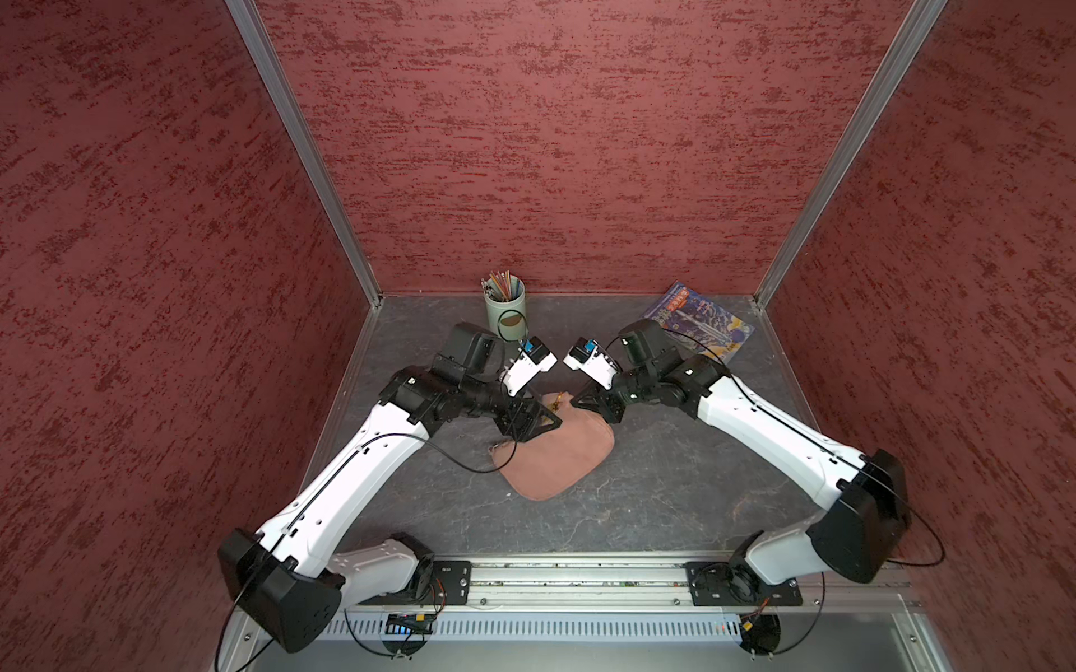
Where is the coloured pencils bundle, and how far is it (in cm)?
(498, 283), 106.5 cm
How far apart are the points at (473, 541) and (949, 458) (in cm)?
86.3
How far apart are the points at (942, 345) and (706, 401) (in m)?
0.504
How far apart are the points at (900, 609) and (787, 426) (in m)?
0.584
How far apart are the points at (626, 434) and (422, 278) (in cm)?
73.9
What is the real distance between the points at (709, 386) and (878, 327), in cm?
54.8
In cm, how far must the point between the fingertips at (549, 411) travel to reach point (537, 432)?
6.8
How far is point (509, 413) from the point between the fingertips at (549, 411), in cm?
10.4
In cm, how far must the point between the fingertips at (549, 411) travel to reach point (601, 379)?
10.5
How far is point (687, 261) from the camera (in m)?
1.173
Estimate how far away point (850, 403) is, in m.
0.908
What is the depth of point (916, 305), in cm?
74.6
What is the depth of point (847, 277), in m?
0.924
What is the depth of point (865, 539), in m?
0.413
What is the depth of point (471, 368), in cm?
56.5
